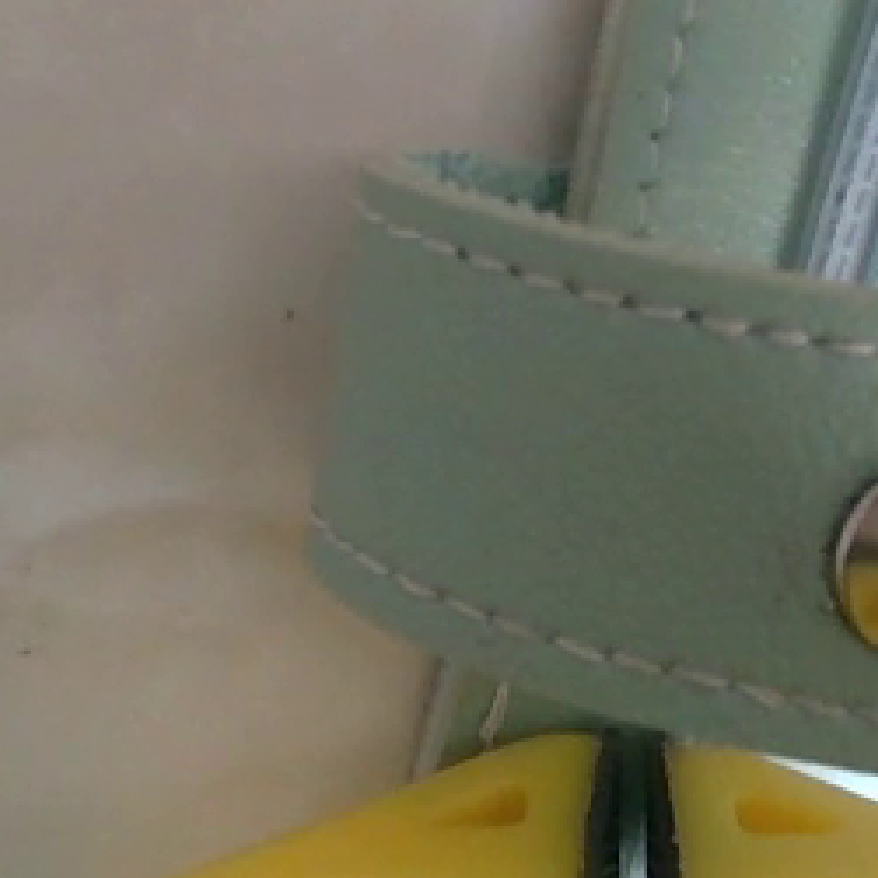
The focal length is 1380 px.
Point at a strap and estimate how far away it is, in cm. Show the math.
Pixel: (603, 452)
Edges: (675, 730), (804, 276)
Size in the image = √((804 - 675)² + (730 - 276)²) = 472 px
Actual size ≈ 2.2 cm
Depth = focal length · actual size / size in the image = 1380 · 2.2 / 472 = 6.4 cm
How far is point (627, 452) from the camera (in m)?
0.06
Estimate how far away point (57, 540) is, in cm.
7.7
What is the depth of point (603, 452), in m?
0.06
